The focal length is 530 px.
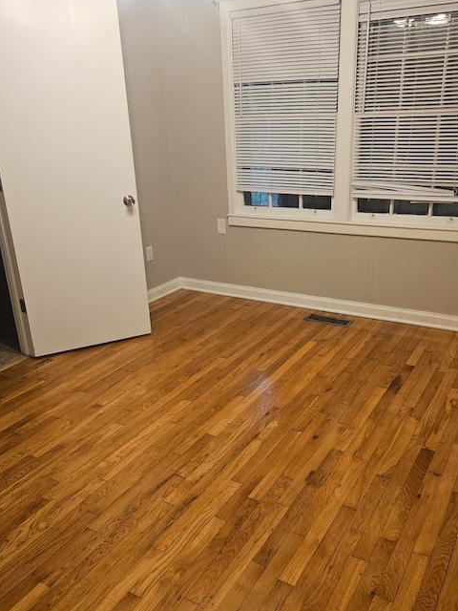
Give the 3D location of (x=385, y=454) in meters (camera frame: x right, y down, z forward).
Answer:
(0.72, 0.69, 2.39)

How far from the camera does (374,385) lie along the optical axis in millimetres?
2998

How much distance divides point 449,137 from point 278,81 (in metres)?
1.30

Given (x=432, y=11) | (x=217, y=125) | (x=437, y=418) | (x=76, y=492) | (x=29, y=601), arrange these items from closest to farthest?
(x=29, y=601), (x=76, y=492), (x=437, y=418), (x=432, y=11), (x=217, y=125)

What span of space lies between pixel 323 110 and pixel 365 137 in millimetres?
371

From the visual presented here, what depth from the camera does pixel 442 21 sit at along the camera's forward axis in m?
3.28

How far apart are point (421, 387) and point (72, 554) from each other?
2.02 metres

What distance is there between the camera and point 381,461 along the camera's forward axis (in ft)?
7.68

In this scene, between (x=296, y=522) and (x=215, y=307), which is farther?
(x=215, y=307)

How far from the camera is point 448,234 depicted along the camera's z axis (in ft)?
11.7

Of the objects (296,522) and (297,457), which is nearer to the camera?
(296,522)

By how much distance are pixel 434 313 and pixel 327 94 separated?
173cm

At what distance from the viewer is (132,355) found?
353 cm

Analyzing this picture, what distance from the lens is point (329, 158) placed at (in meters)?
3.87

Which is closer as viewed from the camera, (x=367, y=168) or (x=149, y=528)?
(x=149, y=528)

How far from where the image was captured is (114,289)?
12.0 ft

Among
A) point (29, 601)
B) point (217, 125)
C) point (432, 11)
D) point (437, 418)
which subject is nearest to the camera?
point (29, 601)

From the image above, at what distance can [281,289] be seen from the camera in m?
4.36

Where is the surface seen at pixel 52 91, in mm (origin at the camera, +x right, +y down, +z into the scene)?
(-1054, -1273, 3168)

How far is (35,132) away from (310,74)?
1932mm

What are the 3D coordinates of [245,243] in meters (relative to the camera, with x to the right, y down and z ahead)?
(0.14, -0.51, 4.42)

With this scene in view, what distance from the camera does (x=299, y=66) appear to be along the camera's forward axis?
12.5ft

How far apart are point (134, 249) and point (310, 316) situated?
1439mm
